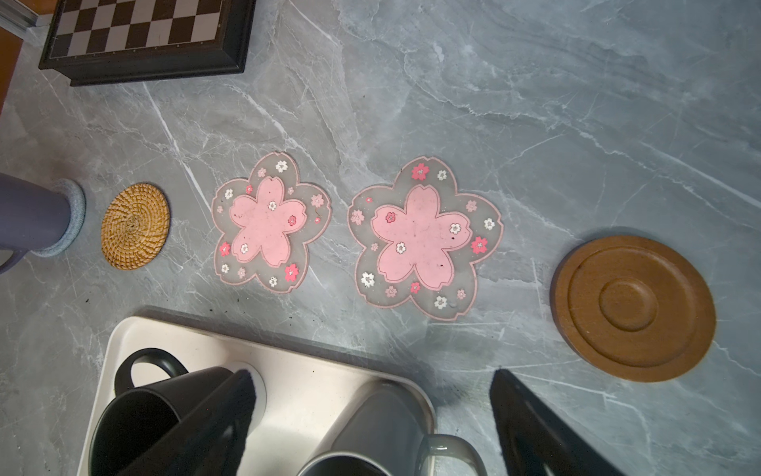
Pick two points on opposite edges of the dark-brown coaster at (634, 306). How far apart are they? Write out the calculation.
True span: about 10.8 cm
Opposite edges: (602, 369), (664, 245)
Span in pixels = sqrt((664 - 602)^2 + (369 - 245)^2) = 139 px
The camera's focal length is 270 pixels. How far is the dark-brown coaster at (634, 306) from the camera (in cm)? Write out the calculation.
Distance from the camera = focal length * true span / span in pixels = 270 * 10.8 / 139 = 21.0 cm
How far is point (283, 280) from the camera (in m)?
0.30
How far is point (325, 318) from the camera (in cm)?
28.0
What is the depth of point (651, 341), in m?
0.21
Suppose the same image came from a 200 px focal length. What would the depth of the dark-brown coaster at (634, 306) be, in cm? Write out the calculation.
Distance from the camera = focal length * true span / span in pixels = 200 * 10.8 / 139 = 15.5 cm
